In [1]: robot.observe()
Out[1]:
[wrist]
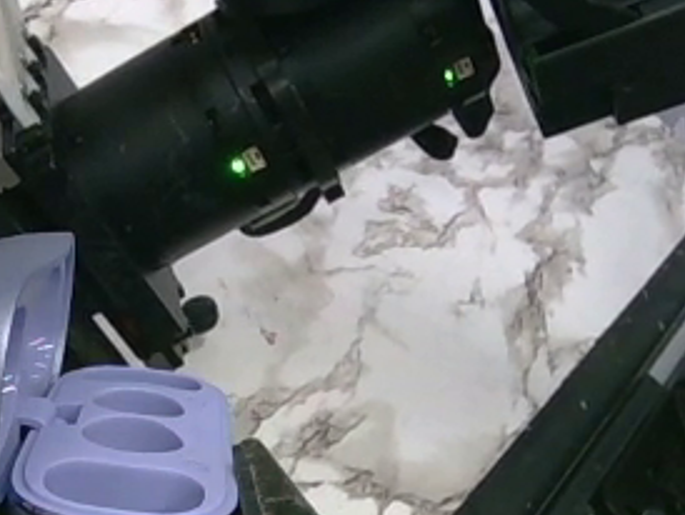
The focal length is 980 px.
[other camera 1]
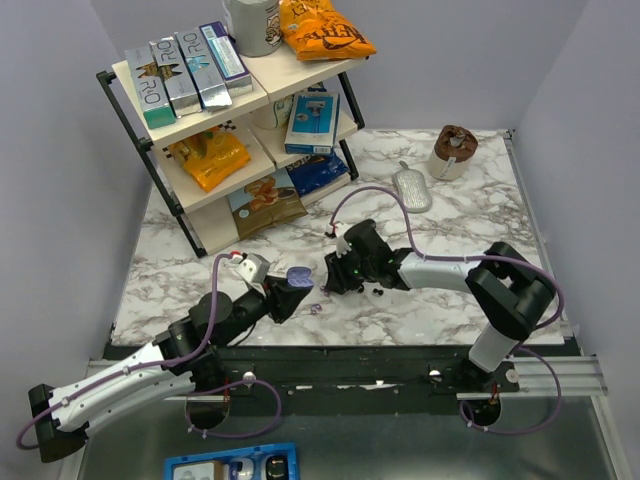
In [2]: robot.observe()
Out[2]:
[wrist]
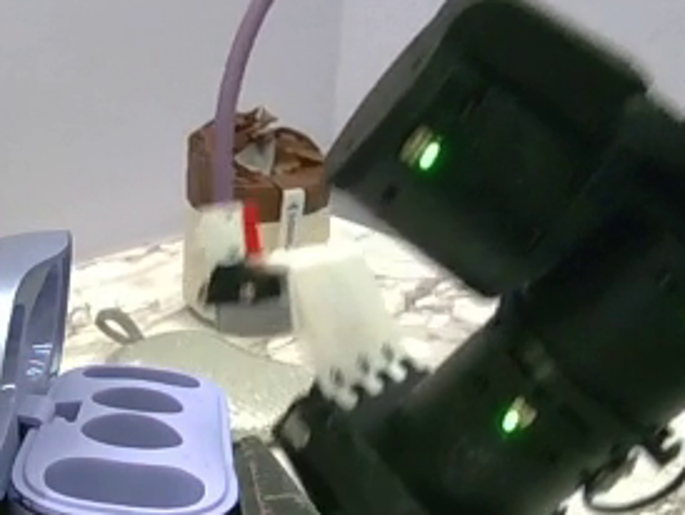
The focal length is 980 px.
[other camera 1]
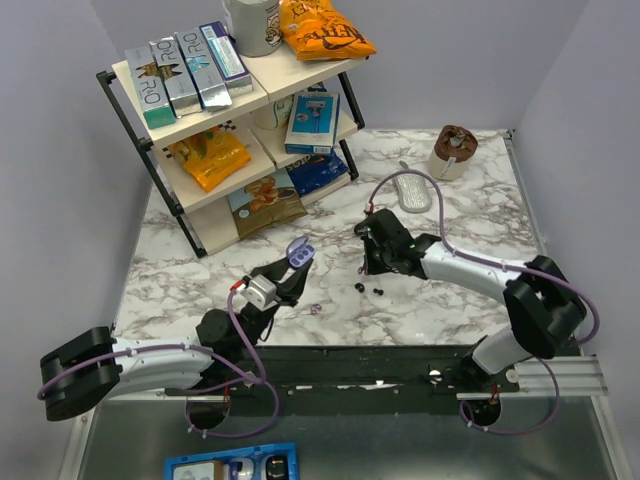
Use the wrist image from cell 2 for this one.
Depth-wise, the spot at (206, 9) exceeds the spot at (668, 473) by 10.7 inches.
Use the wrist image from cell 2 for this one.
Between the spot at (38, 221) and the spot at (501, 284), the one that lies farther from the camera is the spot at (38, 221).
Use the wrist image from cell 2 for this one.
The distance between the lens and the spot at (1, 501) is 4.3 inches.
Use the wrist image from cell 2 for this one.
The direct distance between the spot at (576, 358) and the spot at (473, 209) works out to 2.1 inches.
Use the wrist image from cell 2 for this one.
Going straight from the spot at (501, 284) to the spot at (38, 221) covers 24.2 inches.
